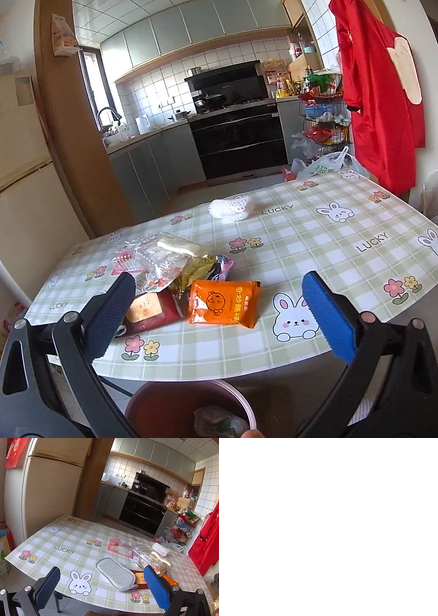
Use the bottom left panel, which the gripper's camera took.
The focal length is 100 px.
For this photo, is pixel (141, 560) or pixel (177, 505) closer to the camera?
pixel (141, 560)
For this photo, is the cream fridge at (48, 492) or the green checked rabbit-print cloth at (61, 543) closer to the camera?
green checked rabbit-print cloth
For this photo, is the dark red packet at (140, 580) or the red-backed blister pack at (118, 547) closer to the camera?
dark red packet
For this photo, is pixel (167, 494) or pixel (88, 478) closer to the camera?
pixel (88, 478)
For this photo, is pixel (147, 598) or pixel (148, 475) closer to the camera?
pixel (147, 598)
